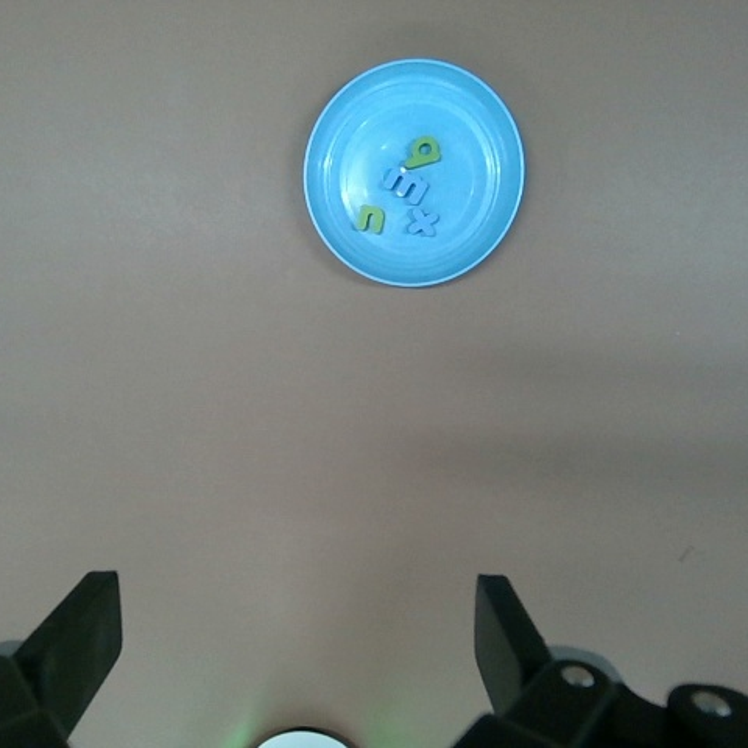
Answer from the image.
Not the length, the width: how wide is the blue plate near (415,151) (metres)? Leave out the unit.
0.199

